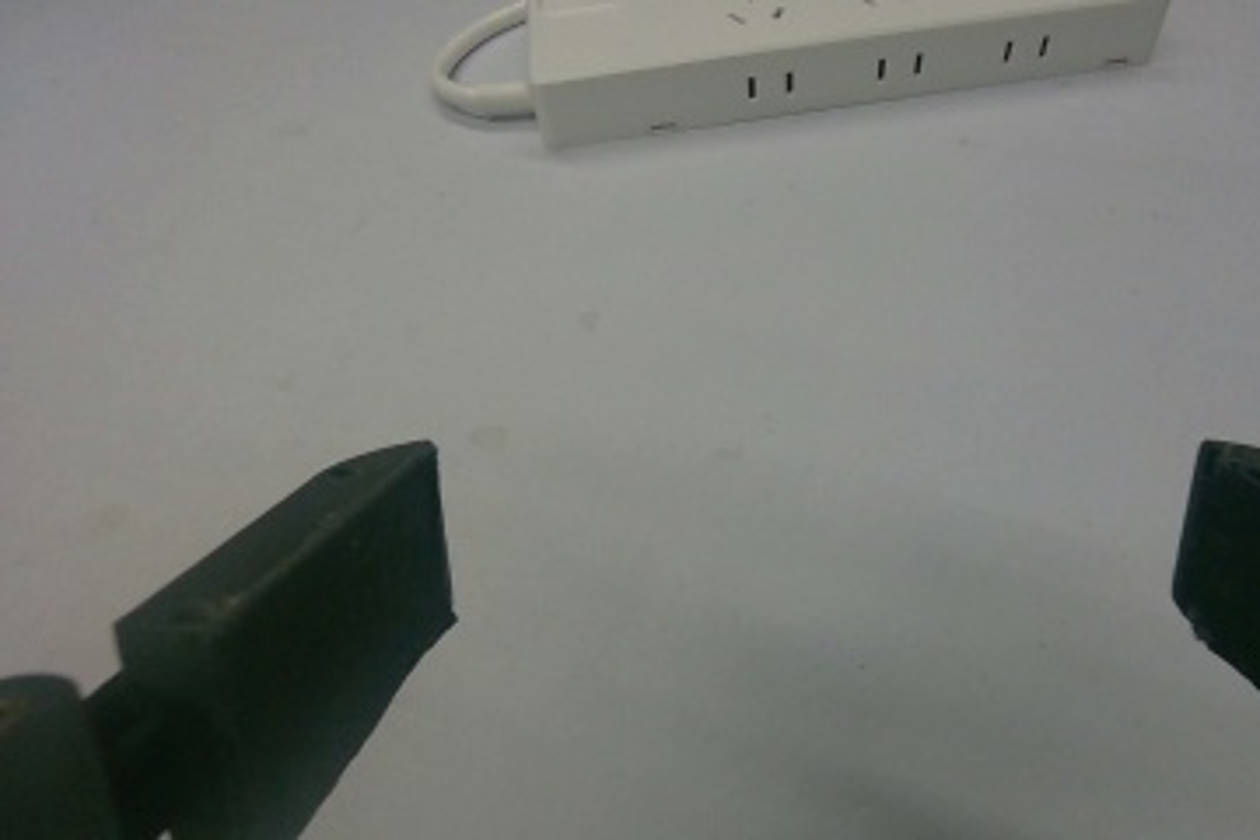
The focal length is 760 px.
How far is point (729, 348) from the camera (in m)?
0.198
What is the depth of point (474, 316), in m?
0.211
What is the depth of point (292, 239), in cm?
23.5
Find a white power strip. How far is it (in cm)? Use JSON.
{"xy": [649, 64], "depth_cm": 24.0}
